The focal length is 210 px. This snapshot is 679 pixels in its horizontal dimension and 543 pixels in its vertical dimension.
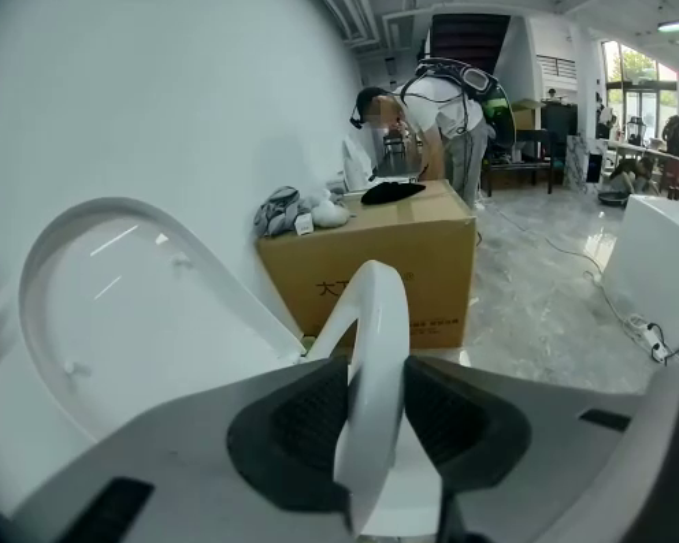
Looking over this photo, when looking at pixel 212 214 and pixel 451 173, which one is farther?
pixel 451 173

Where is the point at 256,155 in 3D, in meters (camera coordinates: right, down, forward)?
(-0.399, -0.527, 0.866)

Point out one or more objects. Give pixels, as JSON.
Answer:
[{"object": "lid", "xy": [117, 300]}]

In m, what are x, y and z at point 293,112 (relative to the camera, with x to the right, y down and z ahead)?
(-0.331, -1.007, 1.127)

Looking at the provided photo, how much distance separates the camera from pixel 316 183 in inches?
56.86

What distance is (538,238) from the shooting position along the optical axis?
52.18 inches

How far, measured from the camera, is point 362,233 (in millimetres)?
692

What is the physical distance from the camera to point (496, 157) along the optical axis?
232.9 cm

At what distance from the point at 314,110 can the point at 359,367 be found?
1.866 metres

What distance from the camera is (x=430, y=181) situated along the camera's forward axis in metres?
1.034

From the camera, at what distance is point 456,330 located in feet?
2.787

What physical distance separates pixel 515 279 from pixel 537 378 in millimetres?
717

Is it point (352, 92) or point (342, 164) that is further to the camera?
point (352, 92)

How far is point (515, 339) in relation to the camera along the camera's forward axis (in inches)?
31.81

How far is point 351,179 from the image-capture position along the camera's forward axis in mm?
1405

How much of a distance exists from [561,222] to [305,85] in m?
2.779

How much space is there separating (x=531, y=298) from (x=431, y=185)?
935 millimetres

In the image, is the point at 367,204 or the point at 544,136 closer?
the point at 367,204
